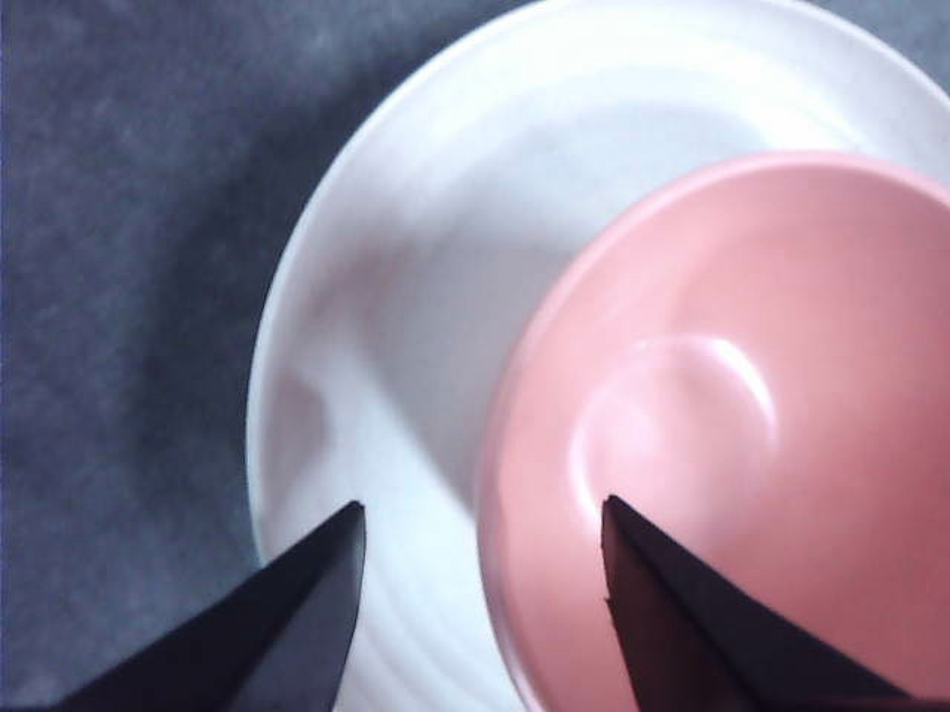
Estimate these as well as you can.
the on-screen vertical direction for getting the white plate at (569, 107) to the bowl at (734, 370) is down
direction to move the bowl at (734, 370) to reach the white plate at (569, 107), left or right: left
